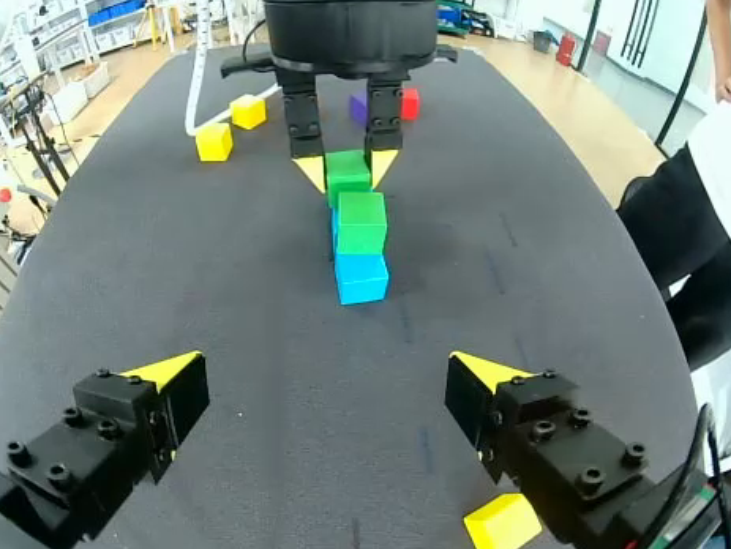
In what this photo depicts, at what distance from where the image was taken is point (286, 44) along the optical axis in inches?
3.66

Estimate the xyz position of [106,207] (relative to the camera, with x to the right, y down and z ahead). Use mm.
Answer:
(-271, -64, 268)

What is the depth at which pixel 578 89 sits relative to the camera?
8.272 ft

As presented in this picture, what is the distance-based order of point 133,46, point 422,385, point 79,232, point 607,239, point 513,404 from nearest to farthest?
point 513,404
point 422,385
point 79,232
point 607,239
point 133,46

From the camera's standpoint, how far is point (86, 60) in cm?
230.6

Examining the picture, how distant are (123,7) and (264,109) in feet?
14.08

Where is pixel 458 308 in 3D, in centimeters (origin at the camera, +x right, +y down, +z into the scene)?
(6.8, 2.5, 23.7)

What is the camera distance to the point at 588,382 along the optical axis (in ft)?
0.67

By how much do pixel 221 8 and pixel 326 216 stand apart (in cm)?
326.4

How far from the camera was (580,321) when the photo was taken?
0.23 meters

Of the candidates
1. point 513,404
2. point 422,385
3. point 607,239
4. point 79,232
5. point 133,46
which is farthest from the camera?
point 133,46

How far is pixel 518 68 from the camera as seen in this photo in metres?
2.56

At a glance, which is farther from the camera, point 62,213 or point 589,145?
point 589,145

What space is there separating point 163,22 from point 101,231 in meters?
4.13

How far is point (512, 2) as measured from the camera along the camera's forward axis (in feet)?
9.49

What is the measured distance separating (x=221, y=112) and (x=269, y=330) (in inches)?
12.54

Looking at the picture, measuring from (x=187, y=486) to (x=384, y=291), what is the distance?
0.18m

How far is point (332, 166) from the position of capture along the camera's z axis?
229 mm

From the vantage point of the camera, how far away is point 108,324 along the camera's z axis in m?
0.20

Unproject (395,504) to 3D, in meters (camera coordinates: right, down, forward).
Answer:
(0.020, 0.134, 0.160)

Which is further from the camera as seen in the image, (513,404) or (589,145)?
(589,145)

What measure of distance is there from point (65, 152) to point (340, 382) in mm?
2517

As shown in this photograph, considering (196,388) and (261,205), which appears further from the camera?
(261,205)
